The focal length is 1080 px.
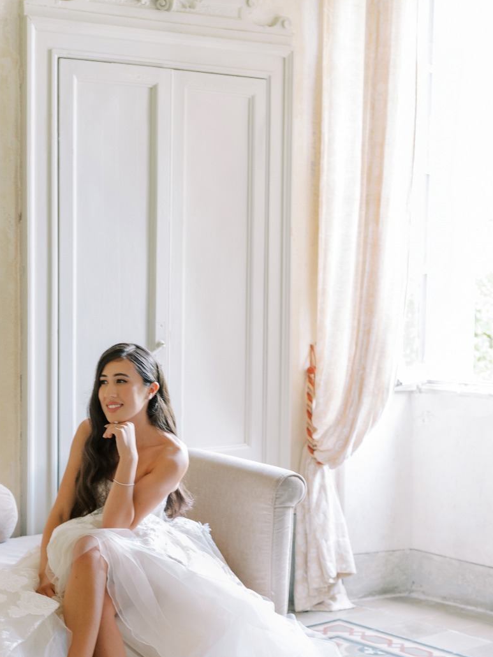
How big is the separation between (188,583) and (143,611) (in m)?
0.14

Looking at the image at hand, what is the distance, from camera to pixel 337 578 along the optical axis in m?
4.47

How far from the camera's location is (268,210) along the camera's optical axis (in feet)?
14.6

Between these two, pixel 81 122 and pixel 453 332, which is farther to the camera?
pixel 453 332

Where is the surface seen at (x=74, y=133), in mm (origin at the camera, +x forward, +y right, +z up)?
(3962, -625, 708)

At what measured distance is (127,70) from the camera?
409cm

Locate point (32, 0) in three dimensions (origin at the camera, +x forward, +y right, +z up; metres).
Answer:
(3.85, -0.75, 1.15)

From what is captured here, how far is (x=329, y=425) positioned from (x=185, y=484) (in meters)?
1.03

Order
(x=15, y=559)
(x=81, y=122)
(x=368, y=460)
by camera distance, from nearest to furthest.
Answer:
(x=15, y=559) → (x=81, y=122) → (x=368, y=460)

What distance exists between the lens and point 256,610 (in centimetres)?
289

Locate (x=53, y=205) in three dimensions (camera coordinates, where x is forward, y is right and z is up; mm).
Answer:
(3903, -694, 442)

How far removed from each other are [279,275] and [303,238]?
21 cm

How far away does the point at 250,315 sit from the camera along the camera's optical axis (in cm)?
442

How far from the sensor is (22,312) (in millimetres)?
3865

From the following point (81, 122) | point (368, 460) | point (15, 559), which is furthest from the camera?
point (368, 460)

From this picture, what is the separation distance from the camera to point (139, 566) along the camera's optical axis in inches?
112

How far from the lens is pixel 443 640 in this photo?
4095 mm

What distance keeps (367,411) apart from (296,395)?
1.04ft

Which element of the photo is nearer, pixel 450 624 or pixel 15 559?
pixel 15 559

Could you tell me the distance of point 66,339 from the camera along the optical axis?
3.94 m

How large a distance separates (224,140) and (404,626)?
2.07m

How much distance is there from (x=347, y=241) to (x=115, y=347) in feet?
5.24

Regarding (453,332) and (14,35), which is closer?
(14,35)
